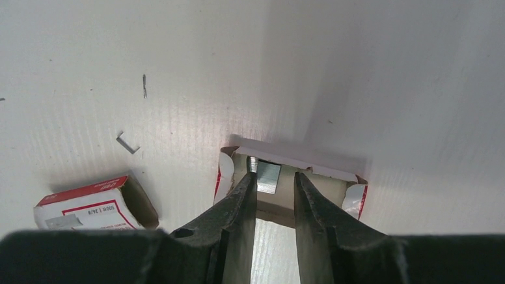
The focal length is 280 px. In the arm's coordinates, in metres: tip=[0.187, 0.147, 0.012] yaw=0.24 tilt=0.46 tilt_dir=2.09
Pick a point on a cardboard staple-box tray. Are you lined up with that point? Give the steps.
Cardboard staple-box tray: pixel (108, 204)
Spot straight below the gripper: (275, 176)
Offset right in the picture ≈ -0.097 m
Offset up in the picture ≈ -0.023 m
Picture right, in the arm's axes = (cos(yaw), sin(yaw)) = (cos(0.24), sin(0.24)) = (0.971, 0.238)
Picture up, in the arm's axes = (-sin(yaw), cos(yaw)) = (-0.238, 0.971)
Move = offset right × picture right + offset up × picture up = -0.097 × (0.971, 0.238) + (-0.023) × (-0.238, 0.971) = (-0.089, -0.045) m
New position = tip + move = (0.187, 0.147) + (-0.089, -0.045) = (0.098, 0.102) m
Length of the move = √((-0.089)² + (-0.045)²) = 0.100 m
Lined up (within 0.02 m)? 0.100 ≥ 0.02, so no
